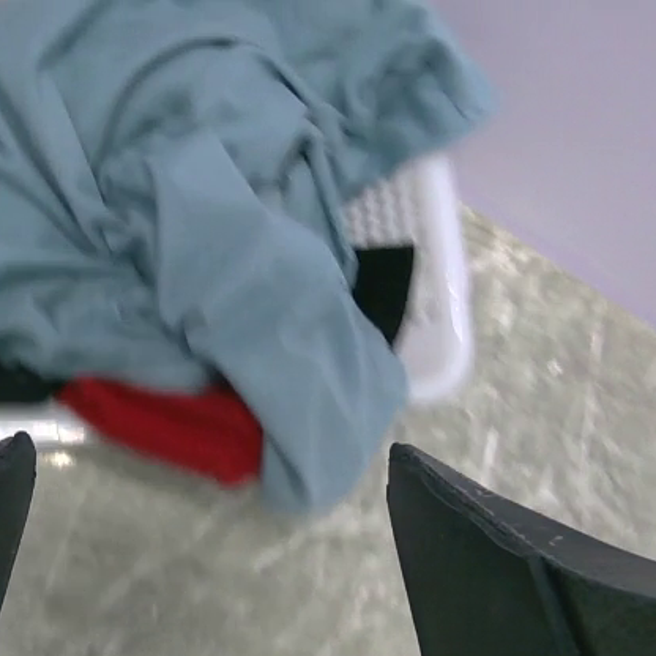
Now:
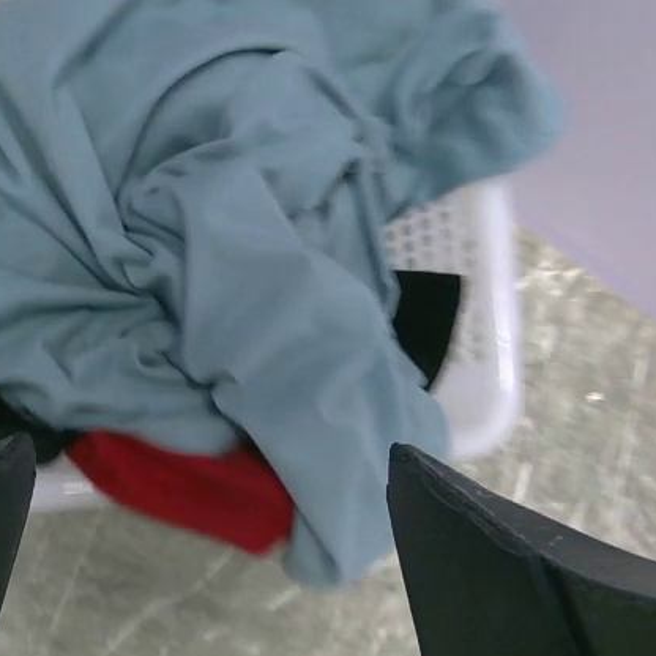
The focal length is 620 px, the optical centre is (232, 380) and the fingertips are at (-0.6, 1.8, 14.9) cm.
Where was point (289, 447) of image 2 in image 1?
[256, 379]
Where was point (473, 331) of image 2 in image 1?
[429, 296]
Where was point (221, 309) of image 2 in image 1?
[190, 261]
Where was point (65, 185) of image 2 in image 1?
[48, 159]
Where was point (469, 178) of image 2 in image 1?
[412, 153]
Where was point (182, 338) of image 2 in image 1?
[156, 292]
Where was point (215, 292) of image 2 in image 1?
[185, 249]
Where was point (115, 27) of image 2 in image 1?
[90, 24]
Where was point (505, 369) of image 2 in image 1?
[457, 323]
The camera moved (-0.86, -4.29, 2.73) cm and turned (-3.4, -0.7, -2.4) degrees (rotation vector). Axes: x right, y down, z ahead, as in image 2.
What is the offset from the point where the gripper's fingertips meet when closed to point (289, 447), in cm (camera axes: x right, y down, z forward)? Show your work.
Match in image 1: (256, 379)
Lens distortion: small
Corrected for the turn = (256, 379) rotated by (3.4, 0.7, 2.4) degrees = (264, 343)
Parallax in y = 343 - 447 = -104 px
Pixels from centre = 343 - 380 = -37 px
Depth = (focal length × move down - pixels from centre × move ahead) / parallax = (620 × (-4.29) - (-37) × 2.73) / (-104) = (-2659.8 - (-101.01)) / (-104) = -2558.79 / (-104) = 24.6 cm
Right of the camera = (x - centre x) × depth / focal length = (289 - 232) × 24.6 / 620 = 2.3 cm
Down from the camera = (y - centre y) × depth / focal length = (447 - 380) × 24.6 / 620 = 2.7 cm
Offset = (right, down, depth) - fingertips = (2.3, 2.7, 24.6) - (-0.6, 1.8, 14.9) = (2.9, 0.9, 9.7) cm
If I closed now, would that point be between the fingertips? no
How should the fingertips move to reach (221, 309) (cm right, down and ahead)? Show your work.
Match in image 1: (190, 261)
Lens distortion: small
Corrected for the turn = (190, 261) rotated by (3.4, 0.7, 2.4) degrees = (203, 221)
Parallax in y = 221 - 309 = -88 px
Pixels from centre = 221 - 380 = -159 px
Depth = (focal length × move down - pixels from centre × move ahead) / parallax = (620 × (-4.29) - (-159) × 2.73) / (-88) = (-2659.8 - (-434.07)) / (-88) = -2225.73 / (-88) = 25.3 cm
Right of the camera = (x - centre x) × depth / focal length = (221 - 232) × 25.3 / 620 = -0.4 cm
Down from the camera = (y - centre y) × depth / focal length = (309 - 380) × 25.3 / 620 = -2.9 cm
Offset = (right, down, depth) - fingertips = (-0.4, -2.9, 25.3) - (-0.6, 1.8, 14.9) = (0.2, -4.7, 10.4) cm
If I closed now, would that point be between the fingertips? no
